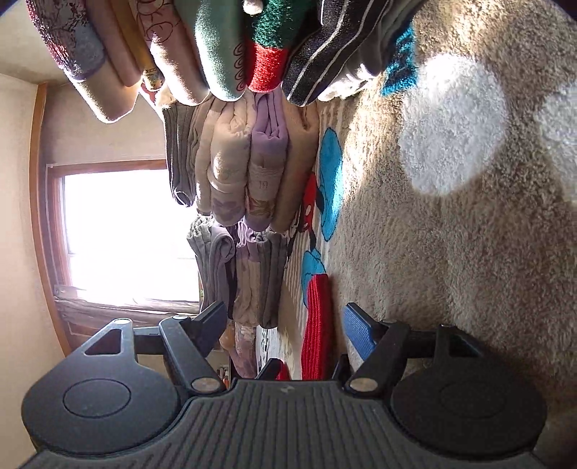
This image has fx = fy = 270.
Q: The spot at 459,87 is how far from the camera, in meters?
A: Approximately 0.078 meters.
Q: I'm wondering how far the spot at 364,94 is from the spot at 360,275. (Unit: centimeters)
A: Approximately 13.3 centimeters.
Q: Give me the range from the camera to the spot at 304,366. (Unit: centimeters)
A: Approximately 27.4 centimeters.
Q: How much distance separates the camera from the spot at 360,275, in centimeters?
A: Approximately 17.7 centimeters.
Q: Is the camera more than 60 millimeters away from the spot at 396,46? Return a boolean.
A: True
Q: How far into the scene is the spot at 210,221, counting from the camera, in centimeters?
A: Approximately 56.8 centimeters.
